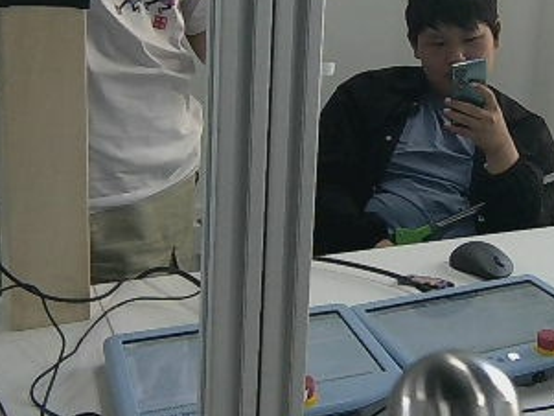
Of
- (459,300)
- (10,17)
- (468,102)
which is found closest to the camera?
(10,17)

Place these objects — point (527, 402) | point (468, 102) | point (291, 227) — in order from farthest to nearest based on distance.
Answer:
point (468, 102) > point (527, 402) > point (291, 227)

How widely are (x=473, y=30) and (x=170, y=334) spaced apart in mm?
1017

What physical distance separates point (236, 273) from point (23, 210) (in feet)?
2.098

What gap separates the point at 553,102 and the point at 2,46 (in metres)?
1.829

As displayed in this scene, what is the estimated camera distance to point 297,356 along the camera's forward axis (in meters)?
0.546

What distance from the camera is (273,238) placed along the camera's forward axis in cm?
51.7

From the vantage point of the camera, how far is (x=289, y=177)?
509 mm

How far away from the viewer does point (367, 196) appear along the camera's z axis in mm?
1773

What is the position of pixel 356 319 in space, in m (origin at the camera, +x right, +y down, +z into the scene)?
(0.099, 0.138, 1.075)

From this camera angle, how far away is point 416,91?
1.830m

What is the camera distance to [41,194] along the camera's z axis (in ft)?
3.578

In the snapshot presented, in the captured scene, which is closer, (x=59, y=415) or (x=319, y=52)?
(x=319, y=52)

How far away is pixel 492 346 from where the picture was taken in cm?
102.4

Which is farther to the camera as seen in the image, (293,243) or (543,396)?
(543,396)

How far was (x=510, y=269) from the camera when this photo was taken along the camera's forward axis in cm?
129.6

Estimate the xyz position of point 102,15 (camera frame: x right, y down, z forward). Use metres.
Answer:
(-0.265, -0.294, 1.336)

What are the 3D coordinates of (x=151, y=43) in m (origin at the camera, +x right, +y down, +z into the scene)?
(-0.198, -0.263, 1.387)

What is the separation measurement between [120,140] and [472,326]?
2.123 ft

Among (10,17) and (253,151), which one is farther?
(10,17)

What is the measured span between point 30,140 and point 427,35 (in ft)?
3.244

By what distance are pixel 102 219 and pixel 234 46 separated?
3.262ft

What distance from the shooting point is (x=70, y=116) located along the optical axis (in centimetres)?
107.0
